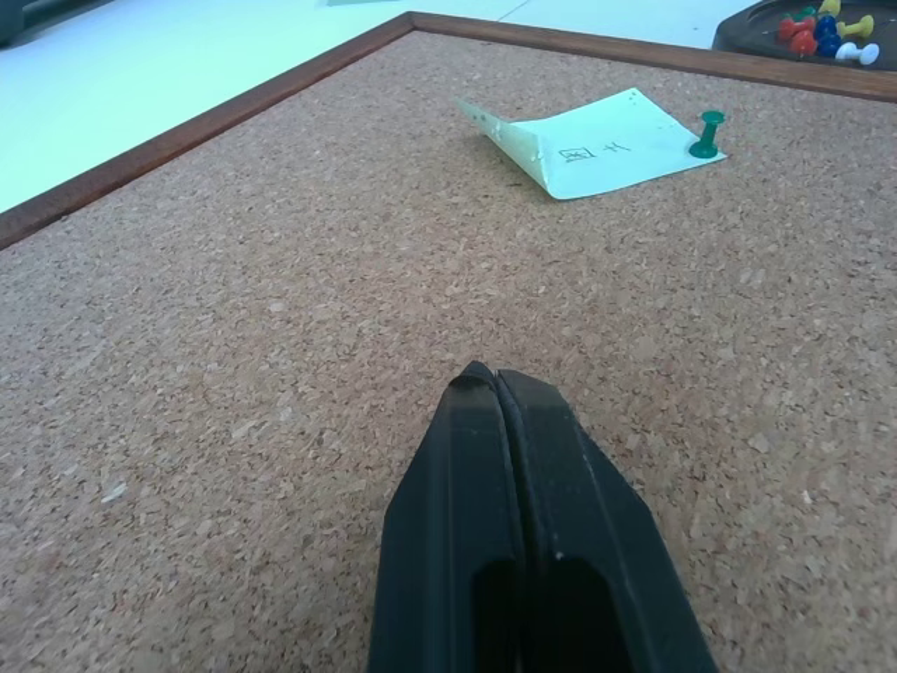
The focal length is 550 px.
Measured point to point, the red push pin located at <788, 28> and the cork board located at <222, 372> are 26 centimetres apart.
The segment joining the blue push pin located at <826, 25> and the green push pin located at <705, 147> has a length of 12 centimetres.
